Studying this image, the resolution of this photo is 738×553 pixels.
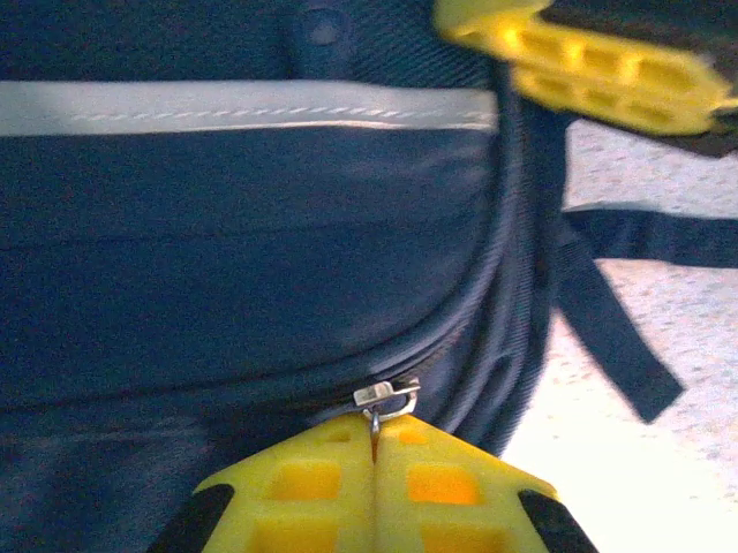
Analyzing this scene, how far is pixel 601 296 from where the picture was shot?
20.4cm

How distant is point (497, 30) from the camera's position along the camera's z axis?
0.289 feet

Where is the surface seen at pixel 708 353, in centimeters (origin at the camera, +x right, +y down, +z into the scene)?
(15.9, 3.6, 20.8)

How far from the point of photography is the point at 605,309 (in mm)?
203

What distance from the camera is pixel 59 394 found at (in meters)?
0.080

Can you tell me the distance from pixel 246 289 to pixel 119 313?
0.074 ft

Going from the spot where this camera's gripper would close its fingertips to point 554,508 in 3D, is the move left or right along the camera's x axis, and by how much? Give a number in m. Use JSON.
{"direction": "right", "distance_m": 0.023}

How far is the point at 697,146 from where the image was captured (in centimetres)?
9.8

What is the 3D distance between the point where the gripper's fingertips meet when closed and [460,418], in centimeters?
2.5

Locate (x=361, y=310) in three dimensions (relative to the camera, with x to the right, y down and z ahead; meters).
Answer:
(-0.001, 0.006, 0.083)

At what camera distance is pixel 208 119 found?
0.099m

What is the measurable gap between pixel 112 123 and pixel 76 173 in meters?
0.013

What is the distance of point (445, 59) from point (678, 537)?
217mm

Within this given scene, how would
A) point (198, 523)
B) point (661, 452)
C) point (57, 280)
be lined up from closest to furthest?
1. point (198, 523)
2. point (57, 280)
3. point (661, 452)

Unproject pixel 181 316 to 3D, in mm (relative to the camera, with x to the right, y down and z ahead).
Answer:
(-33, 7, 79)

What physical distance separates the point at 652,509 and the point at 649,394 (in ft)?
0.159

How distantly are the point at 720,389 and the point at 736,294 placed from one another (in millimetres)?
47

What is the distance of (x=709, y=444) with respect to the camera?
20.0 centimetres

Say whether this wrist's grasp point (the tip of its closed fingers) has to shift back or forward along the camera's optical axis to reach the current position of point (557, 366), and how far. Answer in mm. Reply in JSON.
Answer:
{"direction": "forward", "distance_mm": 105}

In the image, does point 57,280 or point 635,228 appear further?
point 635,228

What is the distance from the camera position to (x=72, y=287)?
0.262 ft

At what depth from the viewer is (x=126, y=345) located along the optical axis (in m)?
0.079

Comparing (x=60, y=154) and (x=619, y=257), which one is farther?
(x=619, y=257)

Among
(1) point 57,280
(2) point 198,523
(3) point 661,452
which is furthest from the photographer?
(3) point 661,452

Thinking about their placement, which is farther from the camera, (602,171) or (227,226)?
(602,171)

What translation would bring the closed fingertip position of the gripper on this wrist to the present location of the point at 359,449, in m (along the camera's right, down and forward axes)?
(-0.003, -0.006, -0.019)
